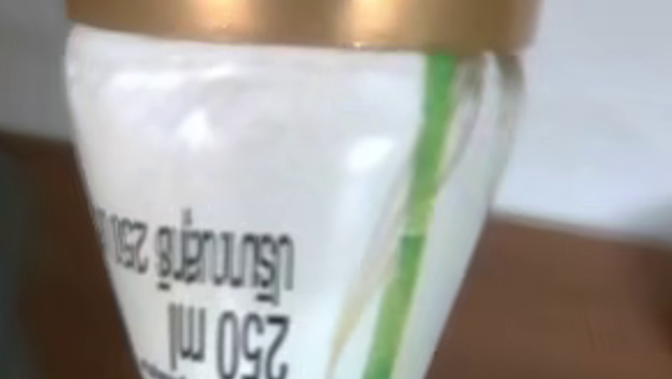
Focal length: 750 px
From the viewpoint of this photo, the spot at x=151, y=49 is 66 mm away.
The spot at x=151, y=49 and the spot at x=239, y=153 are 13 mm apart.
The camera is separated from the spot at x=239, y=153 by 63 mm.
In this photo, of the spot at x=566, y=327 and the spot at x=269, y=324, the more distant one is the spot at x=566, y=327.
